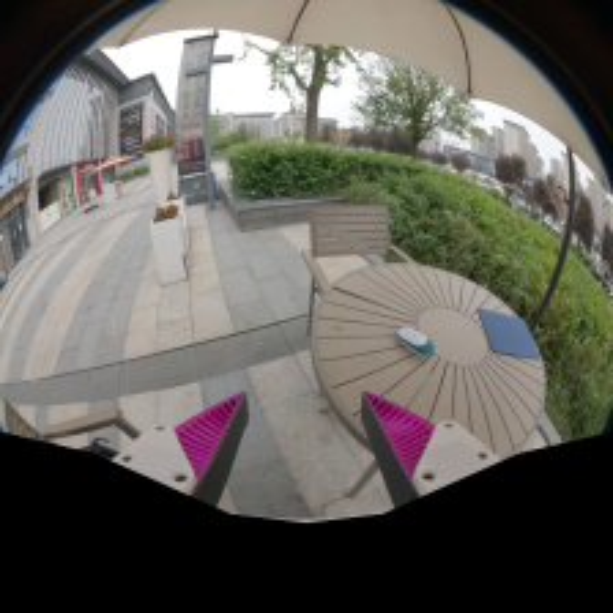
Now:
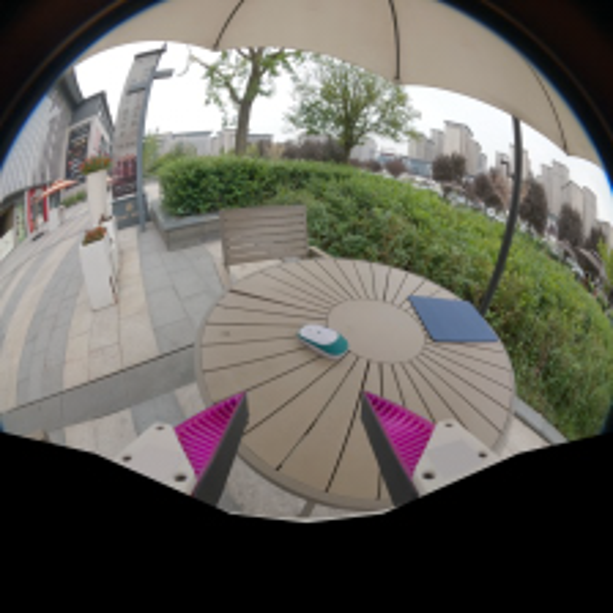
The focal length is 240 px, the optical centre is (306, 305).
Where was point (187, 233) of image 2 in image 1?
[260, 216]
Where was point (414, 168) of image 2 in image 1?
[478, 165]
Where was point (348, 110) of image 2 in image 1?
[414, 104]
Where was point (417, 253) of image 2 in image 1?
[482, 259]
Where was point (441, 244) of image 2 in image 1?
[504, 255]
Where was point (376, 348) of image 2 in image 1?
[452, 352]
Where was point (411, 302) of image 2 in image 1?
[480, 314]
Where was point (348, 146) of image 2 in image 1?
[417, 139]
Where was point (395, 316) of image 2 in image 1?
[467, 325]
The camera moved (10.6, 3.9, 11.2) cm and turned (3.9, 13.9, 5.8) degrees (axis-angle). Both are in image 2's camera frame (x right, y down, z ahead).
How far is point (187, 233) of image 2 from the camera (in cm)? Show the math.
Same point in image 1: (260, 216)
Lens distortion: too large to triangulate
Estimated depth ≈ 273.6 cm
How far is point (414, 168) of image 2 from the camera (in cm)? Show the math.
Same point in image 1: (478, 165)
Lens distortion: too large to triangulate
Estimated depth ≈ 541.9 cm
